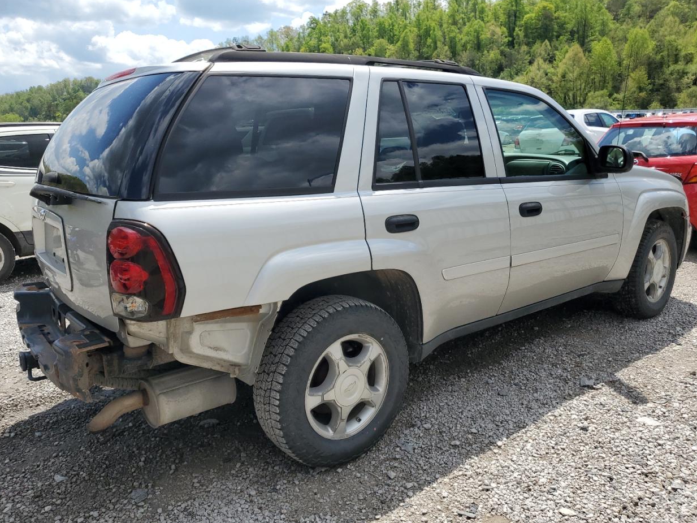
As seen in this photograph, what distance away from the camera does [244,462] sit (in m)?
2.75

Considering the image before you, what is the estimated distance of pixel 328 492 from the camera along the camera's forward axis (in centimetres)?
252

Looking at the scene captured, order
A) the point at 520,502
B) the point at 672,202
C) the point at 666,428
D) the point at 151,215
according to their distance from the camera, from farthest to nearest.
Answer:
the point at 672,202
the point at 666,428
the point at 520,502
the point at 151,215

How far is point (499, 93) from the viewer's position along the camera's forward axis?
3.44 meters

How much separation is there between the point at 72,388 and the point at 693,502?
2.69 metres

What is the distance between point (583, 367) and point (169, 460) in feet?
8.86

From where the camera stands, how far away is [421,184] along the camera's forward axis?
288cm

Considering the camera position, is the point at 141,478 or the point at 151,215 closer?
the point at 151,215

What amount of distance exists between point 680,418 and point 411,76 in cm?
242

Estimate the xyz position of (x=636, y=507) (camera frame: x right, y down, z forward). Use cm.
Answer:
(125, 107, 239)

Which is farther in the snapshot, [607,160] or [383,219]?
[607,160]

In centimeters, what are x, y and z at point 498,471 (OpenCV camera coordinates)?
(72, 102, 265)

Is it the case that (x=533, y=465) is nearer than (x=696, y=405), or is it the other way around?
(x=533, y=465)

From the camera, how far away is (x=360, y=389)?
2681 millimetres

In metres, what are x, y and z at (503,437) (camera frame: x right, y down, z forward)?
(0.83, 0.94, 2.93)

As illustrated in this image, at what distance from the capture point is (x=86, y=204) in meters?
2.29

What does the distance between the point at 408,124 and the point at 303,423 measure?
160cm

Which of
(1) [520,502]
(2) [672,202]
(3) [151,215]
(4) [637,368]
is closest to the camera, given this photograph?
(3) [151,215]

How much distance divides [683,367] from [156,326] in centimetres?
344

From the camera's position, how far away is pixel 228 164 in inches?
89.7

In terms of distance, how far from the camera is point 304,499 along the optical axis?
8.10 ft

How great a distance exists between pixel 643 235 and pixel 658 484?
94.5 inches

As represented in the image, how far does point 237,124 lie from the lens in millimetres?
2328
